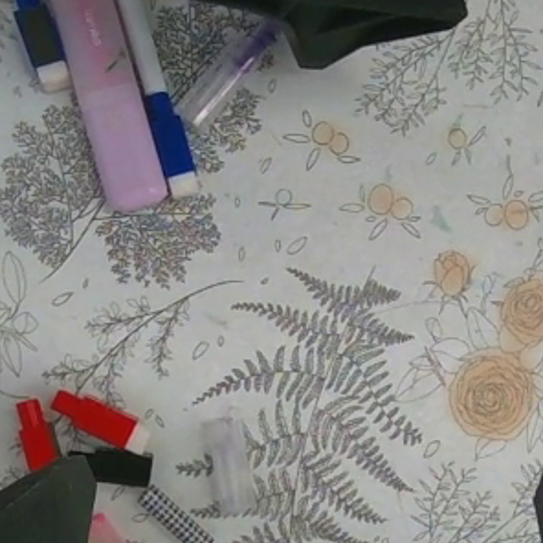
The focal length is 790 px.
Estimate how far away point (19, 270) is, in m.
0.317
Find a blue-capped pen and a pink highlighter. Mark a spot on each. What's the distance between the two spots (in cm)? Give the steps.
Blue-capped pen: pixel (171, 138), depth ≈ 31.1 cm
Pink highlighter: pixel (110, 99), depth ≈ 30.1 cm
Offset across the image ≈ 2.4 cm
Depth offset = 31.1 − 30.1 = 1.0 cm
Straight-line distance = √(offset across the image² + depth offset²) = √(2.4² + 1.0²) = 2.6 cm
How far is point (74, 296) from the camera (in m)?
0.321
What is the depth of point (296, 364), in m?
0.336
